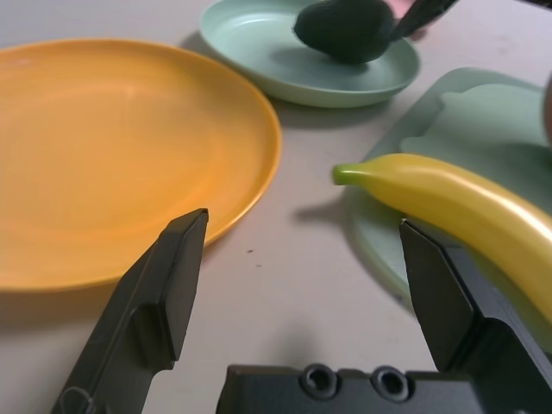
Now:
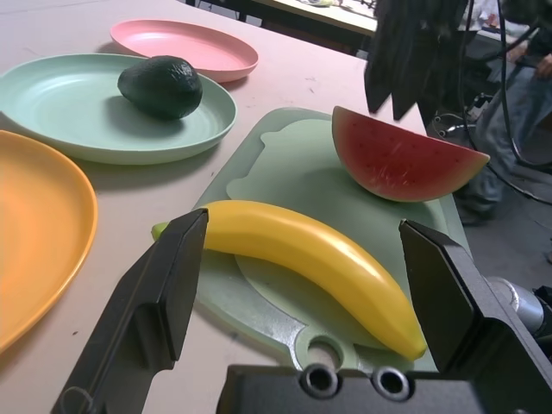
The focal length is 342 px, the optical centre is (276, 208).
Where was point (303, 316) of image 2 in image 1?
hidden
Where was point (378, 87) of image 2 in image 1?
out of view
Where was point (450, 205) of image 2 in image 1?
out of view
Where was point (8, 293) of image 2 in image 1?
[200, 201]
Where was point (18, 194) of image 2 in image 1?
[211, 116]
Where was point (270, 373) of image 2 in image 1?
on the gripper
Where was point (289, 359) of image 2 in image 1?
hidden
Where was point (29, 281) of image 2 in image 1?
[217, 195]
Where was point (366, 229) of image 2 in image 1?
out of view
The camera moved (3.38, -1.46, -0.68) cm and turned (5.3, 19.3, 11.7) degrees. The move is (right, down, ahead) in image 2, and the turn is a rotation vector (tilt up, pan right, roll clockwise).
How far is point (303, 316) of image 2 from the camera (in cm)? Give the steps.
Match in image 1: hidden, so can't triangulate
Depth by eye ≈ 18.5 cm
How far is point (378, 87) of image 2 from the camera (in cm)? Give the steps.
Match in image 1: out of view, so can't triangulate
Depth by eye ≈ 26.1 cm
